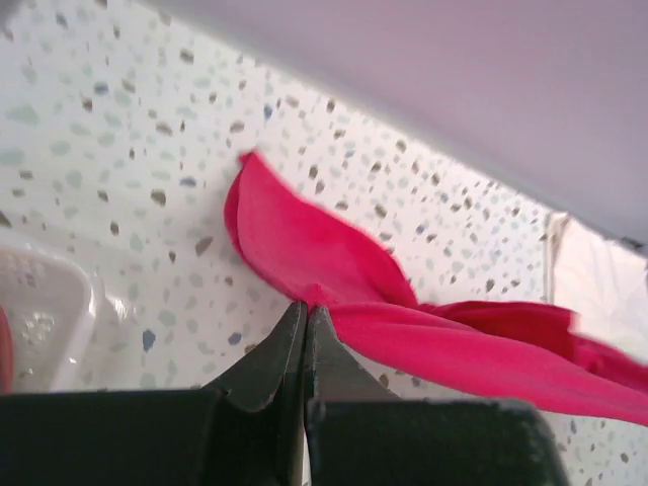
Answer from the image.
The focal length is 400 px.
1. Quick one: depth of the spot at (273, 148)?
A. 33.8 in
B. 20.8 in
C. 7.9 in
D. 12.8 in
B
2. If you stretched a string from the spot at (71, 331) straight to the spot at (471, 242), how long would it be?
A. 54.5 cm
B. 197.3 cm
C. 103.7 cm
A
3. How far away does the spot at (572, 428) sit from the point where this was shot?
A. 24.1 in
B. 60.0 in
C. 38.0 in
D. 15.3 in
A
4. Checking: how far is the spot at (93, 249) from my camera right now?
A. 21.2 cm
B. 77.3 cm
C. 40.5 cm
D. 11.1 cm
C
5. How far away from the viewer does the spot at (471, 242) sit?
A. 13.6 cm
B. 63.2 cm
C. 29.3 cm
B
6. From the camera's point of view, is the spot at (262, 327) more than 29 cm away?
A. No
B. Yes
B
